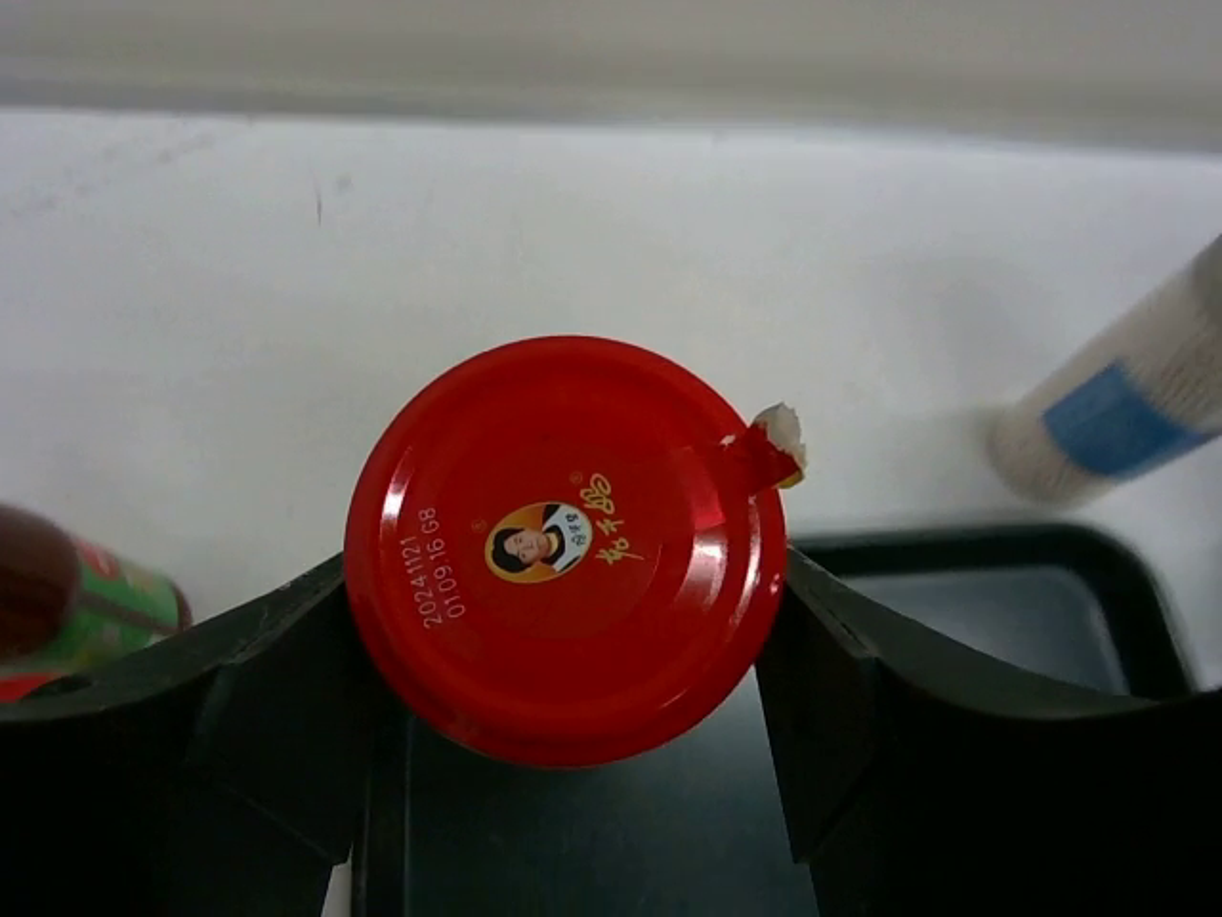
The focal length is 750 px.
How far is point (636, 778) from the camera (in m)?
0.302
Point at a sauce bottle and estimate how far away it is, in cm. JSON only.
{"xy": [79, 606], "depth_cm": 23.9}
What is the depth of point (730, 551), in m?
0.108
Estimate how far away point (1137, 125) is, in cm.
46.7
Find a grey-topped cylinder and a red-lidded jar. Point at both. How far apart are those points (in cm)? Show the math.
Grey-topped cylinder: at (1135, 402), depth ≈ 28.1 cm
Red-lidded jar: at (566, 539), depth ≈ 10.9 cm
Gap across the image ≈ 21.3 cm
Depth gap = 28.1 - 10.9 = 17.2 cm
Straight-line distance = √(gap across the image² + depth gap²) = √(21.3² + 17.2²) = 27.4 cm
